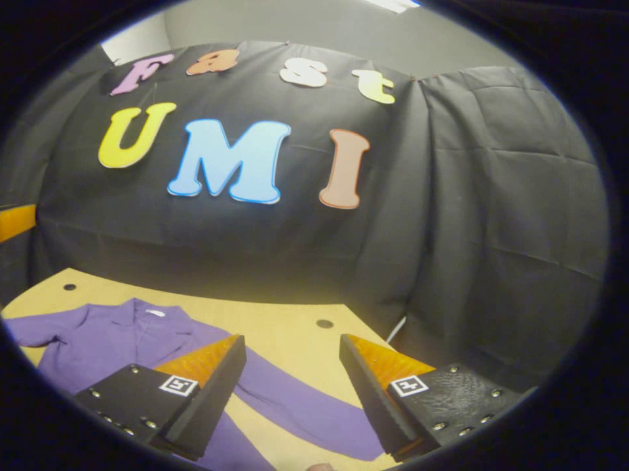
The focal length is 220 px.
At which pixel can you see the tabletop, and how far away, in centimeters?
[270, 320], 50.2 centimeters

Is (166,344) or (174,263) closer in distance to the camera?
(166,344)

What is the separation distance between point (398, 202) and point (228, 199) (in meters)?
0.55

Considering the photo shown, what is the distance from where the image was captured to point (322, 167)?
582 mm

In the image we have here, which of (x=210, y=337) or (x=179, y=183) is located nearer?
(x=210, y=337)

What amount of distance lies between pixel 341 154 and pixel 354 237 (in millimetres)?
301

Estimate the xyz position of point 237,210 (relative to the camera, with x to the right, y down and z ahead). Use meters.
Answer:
(-0.193, -0.072, 0.501)

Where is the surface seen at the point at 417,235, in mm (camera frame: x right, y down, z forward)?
(397, -4, 738)

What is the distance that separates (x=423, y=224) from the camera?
0.74 meters

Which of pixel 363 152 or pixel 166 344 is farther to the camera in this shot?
pixel 363 152

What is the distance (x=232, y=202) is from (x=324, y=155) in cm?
30.4

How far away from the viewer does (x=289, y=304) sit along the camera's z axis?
62.6cm

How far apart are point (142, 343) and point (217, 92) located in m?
0.71

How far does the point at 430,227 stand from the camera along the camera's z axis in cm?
73.1

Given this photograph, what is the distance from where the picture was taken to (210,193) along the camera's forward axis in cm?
46.4

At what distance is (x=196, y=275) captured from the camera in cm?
49.3

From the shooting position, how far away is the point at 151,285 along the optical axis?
44.6 centimetres

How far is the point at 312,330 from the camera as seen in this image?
49.1 centimetres
